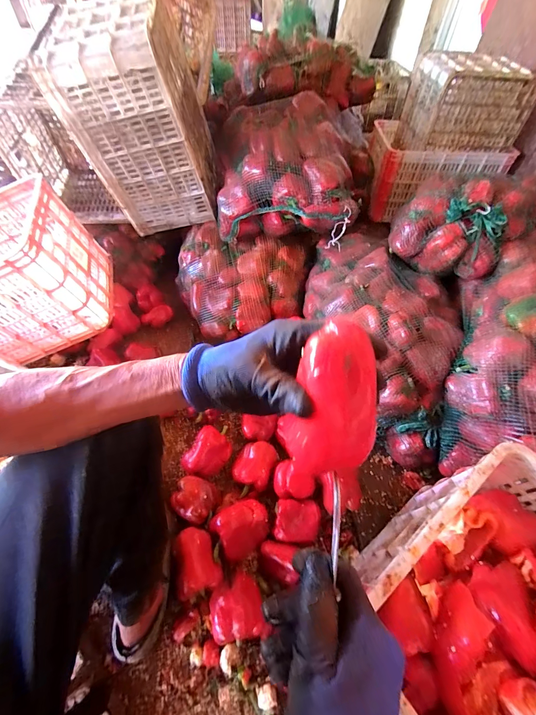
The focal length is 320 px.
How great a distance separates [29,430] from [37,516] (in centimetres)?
9.9

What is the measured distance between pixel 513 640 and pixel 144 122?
4.055 ft

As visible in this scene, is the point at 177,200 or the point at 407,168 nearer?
the point at 177,200

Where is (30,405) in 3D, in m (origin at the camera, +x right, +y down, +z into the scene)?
(-0.220, 0.044, 0.294)

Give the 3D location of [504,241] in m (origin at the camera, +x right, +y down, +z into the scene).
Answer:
(0.604, -0.297, 0.813)

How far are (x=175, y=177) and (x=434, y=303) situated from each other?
84.4 centimetres

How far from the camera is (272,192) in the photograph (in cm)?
92.0

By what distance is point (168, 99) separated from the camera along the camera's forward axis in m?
0.79

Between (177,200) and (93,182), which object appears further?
(93,182)

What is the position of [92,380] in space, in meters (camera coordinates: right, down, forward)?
(-0.169, 0.022, 0.307)

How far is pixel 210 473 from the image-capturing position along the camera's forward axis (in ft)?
2.52

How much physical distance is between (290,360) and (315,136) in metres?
0.92

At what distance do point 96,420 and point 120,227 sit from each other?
1086 millimetres

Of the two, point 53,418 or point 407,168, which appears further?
point 407,168

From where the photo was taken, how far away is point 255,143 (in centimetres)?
100.5

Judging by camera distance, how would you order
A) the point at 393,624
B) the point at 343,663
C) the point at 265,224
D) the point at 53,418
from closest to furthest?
1. the point at 343,663
2. the point at 53,418
3. the point at 393,624
4. the point at 265,224

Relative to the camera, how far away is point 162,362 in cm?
31.1

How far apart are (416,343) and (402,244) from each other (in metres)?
0.30

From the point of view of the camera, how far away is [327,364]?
0.23m

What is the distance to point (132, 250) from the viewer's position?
1.23 metres

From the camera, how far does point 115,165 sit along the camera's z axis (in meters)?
0.94

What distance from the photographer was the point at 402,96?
2034 mm

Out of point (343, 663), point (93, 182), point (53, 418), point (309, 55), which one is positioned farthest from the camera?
point (93, 182)
